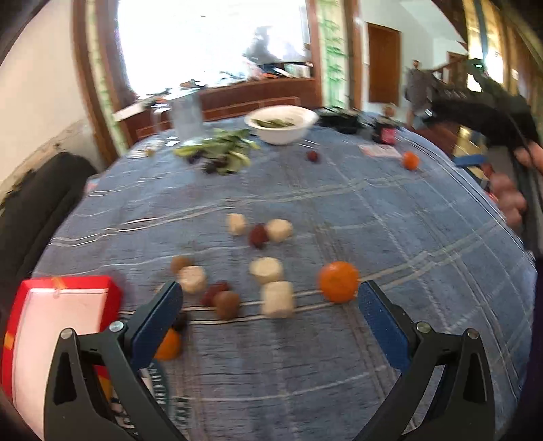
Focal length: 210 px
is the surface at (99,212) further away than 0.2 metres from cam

yes

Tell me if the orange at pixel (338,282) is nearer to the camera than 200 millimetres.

yes

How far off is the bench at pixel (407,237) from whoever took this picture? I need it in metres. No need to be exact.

0.21 metres

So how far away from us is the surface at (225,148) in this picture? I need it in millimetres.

398 millimetres

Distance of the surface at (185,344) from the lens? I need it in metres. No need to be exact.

0.15 metres

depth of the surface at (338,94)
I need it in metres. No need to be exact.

1.07 metres

